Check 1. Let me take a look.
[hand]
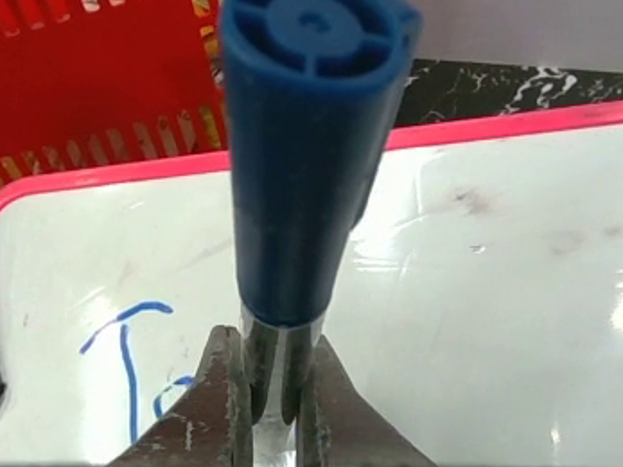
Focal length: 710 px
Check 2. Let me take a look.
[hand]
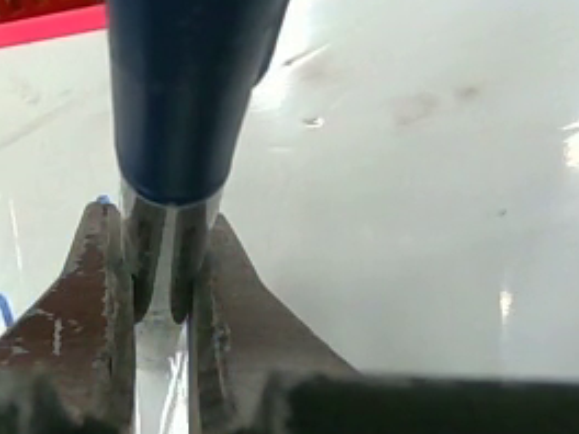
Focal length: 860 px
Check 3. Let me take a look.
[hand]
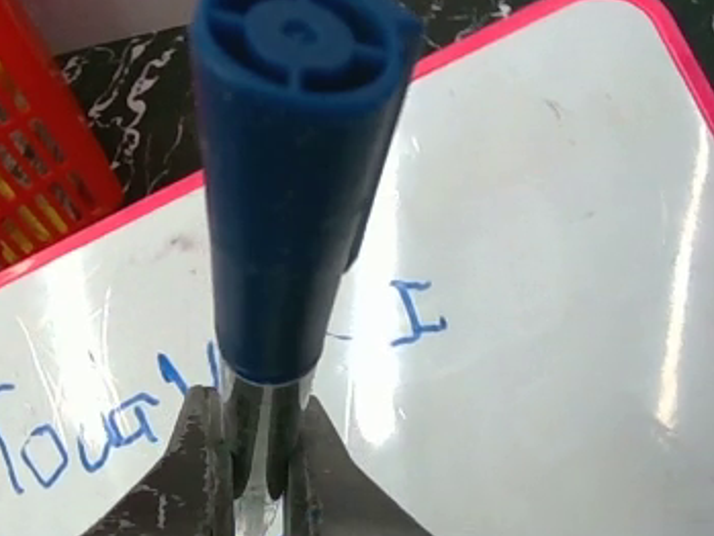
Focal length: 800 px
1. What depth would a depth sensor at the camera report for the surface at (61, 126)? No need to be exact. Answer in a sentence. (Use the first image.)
The camera depth at the surface at (61, 126) is 45 centimetres.
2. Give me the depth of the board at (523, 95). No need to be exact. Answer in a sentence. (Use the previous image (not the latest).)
The estimated depth of the board at (523, 95) from the camera is 19 centimetres.
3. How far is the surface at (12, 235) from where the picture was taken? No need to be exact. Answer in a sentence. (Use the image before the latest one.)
Measured from the camera, the surface at (12, 235) is 20 centimetres away.
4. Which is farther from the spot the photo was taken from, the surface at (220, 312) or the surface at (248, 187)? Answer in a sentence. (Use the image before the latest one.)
Checking the surface at (220, 312) against the surface at (248, 187), the farther from the camera turns out to be the surface at (248, 187).
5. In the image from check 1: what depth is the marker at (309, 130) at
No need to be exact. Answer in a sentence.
Judging by eye, the marker at (309, 130) is 5 centimetres from the camera.
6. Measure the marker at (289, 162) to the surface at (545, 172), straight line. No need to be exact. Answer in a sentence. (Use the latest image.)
The marker at (289, 162) and the surface at (545, 172) are 24 centimetres apart.
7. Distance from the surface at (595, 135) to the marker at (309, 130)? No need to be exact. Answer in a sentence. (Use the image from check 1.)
The Euclidean distance from the marker at (309, 130) to the surface at (595, 135) measures 15 centimetres.
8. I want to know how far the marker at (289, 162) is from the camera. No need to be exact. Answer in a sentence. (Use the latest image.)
The marker at (289, 162) sits 5 centimetres from the camera.
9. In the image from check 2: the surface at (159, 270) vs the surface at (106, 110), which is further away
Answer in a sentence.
Of the surface at (159, 270) and the surface at (106, 110), the more distant from the viewpoint is the surface at (106, 110).
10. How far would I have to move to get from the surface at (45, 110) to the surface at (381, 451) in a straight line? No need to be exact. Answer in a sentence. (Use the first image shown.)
The segment joining the surface at (45, 110) and the surface at (381, 451) has a length of 41 centimetres.
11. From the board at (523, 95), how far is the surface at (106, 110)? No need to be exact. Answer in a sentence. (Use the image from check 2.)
The board at (523, 95) and the surface at (106, 110) sit about 9 centimetres from each other.
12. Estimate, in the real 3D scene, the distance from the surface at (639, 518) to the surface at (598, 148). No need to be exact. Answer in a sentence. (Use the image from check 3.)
The vector from the surface at (639, 518) to the surface at (598, 148) has a length of 12 centimetres.
